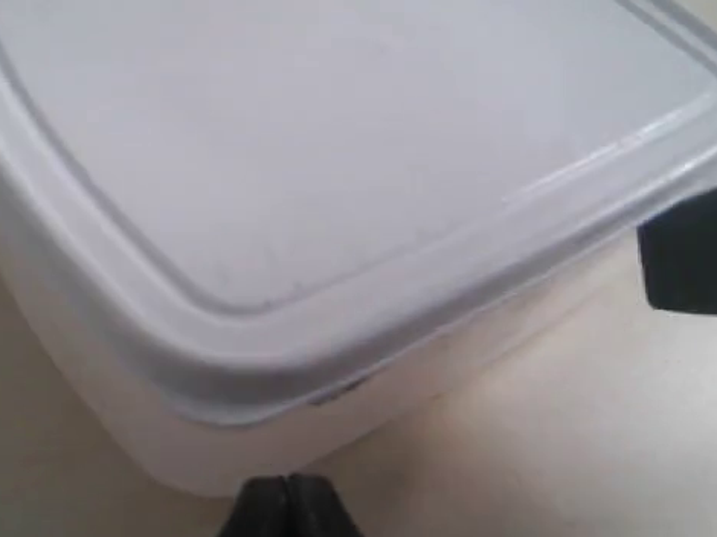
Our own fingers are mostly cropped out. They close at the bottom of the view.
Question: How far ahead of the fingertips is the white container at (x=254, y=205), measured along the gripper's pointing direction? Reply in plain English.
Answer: The forward distance from the fingertips along the tool axis to the white container at (x=254, y=205) is 0.032 m.

